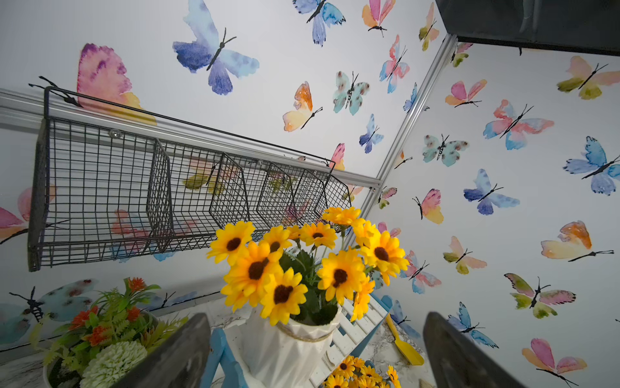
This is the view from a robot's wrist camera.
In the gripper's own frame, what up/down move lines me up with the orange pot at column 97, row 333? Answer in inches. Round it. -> 8 in down
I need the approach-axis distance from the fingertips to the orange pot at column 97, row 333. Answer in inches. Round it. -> 5 in
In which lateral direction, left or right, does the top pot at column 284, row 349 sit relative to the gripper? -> Left
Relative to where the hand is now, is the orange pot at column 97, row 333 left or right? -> Left
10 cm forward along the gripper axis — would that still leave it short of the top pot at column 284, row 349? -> No
